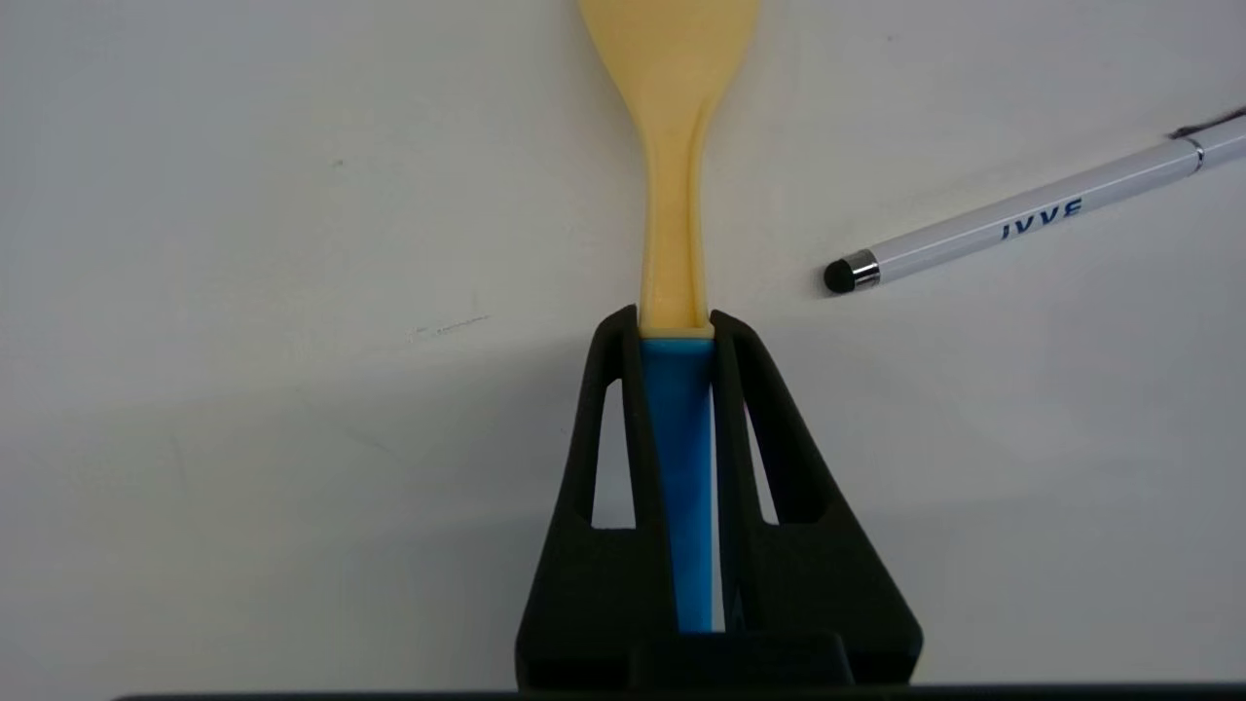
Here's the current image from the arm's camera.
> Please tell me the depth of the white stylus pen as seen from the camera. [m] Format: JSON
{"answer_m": 0.148}
